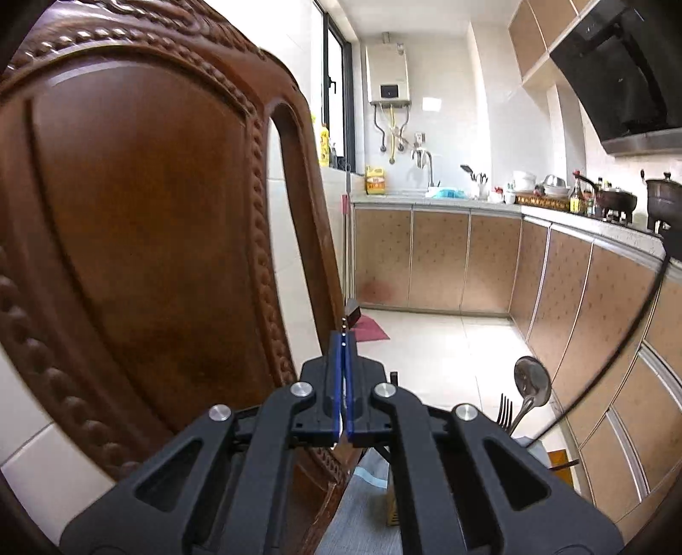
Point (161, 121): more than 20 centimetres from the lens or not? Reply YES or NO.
NO

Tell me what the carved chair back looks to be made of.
It looks to be made of dark, polished wood.

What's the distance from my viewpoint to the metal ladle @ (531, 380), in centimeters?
22.1

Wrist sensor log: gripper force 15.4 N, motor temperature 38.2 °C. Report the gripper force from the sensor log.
15.4 N

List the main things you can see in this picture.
A carved wooden chair back, a black gripper, kitchen cabinets, a faucet, a wall-mounted water heater, a range hood, pots, a fork and a large metal spoon are in view.

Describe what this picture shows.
A black gripper is held in front of a carved wooden chair back, with a kitchen of tan cabinets, a counter and a white tiled floor behind it.

